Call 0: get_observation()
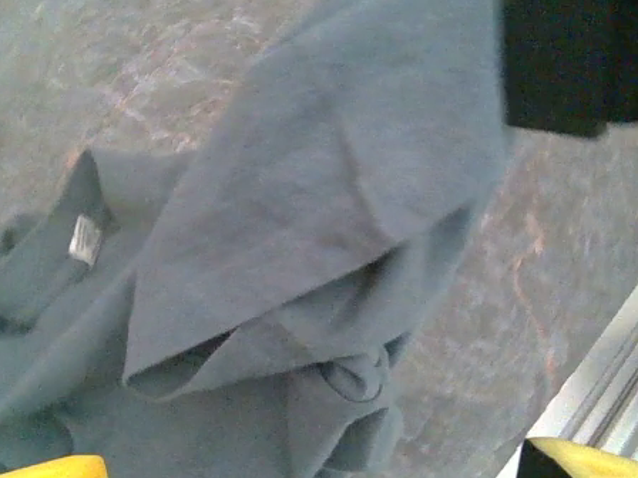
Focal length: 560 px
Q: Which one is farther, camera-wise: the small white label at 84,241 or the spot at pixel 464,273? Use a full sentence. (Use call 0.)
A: Of the two, the small white label at 84,241 and the spot at pixel 464,273, the farther is the spot at pixel 464,273.
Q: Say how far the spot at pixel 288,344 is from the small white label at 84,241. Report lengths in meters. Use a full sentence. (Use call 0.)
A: Going straight from the spot at pixel 288,344 to the small white label at 84,241 covers 0.16 m.
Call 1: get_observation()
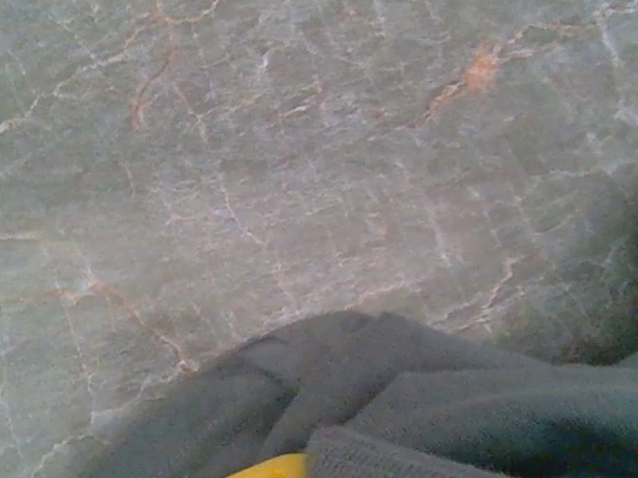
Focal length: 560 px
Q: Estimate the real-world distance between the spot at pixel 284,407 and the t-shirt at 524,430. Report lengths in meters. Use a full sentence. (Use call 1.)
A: The straight-line distance between the spot at pixel 284,407 and the t-shirt at 524,430 is 0.09 m.
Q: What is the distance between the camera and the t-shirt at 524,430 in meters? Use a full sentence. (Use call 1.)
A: Judging by eye, the t-shirt at 524,430 is 0.09 m from the camera.
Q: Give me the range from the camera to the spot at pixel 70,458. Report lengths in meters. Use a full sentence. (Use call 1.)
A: The camera's distance to the spot at pixel 70,458 comes out to 0.15 m.
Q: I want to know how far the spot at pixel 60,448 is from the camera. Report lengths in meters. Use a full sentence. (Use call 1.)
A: The spot at pixel 60,448 is at a depth of 0.15 m.
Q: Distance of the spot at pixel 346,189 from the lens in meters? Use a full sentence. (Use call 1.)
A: The distance from the camera to the spot at pixel 346,189 is 0.19 m.
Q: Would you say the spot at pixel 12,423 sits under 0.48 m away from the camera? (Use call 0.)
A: yes
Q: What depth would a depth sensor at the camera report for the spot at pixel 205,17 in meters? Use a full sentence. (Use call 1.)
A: The spot at pixel 205,17 has a depth from the camera of 0.19 m.
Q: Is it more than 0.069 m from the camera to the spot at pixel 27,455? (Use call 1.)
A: yes
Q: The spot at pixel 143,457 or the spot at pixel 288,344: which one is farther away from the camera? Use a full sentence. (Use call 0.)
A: Ranking the spot at pixel 143,457 and the spot at pixel 288,344 by depth, the farther comes out as the spot at pixel 143,457.
